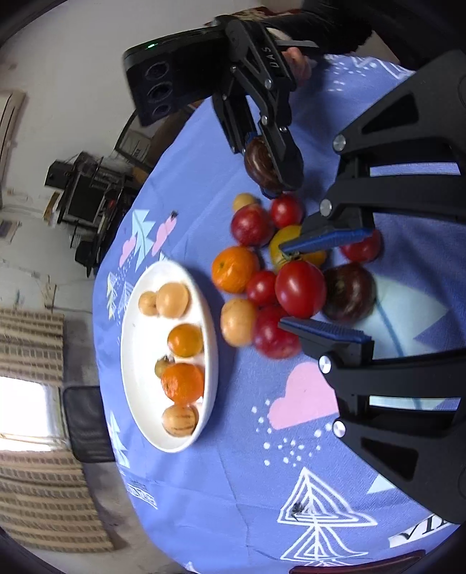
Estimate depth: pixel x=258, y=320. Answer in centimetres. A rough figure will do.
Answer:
15 cm
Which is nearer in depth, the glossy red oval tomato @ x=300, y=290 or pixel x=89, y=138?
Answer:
the glossy red oval tomato @ x=300, y=290
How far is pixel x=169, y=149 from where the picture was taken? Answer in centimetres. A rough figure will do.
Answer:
40 cm
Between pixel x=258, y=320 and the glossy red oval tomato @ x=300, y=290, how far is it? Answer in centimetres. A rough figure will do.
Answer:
6 cm
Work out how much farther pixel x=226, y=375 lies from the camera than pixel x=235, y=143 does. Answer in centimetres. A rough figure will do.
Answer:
4 cm
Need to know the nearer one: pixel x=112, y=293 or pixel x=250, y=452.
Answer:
pixel x=250, y=452
